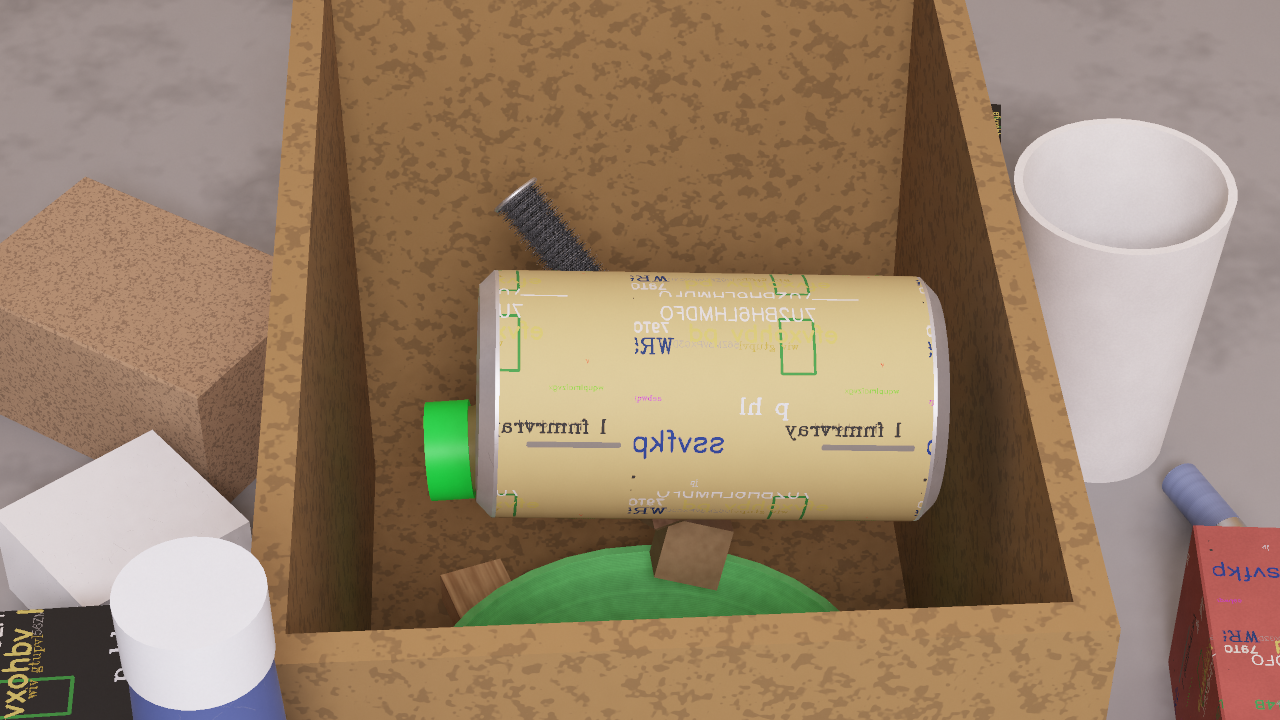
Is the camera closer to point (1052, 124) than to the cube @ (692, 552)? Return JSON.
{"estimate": false}
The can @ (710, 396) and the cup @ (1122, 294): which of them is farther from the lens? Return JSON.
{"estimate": "cup"}
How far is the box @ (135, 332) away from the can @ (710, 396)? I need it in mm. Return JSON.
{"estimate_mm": 316}
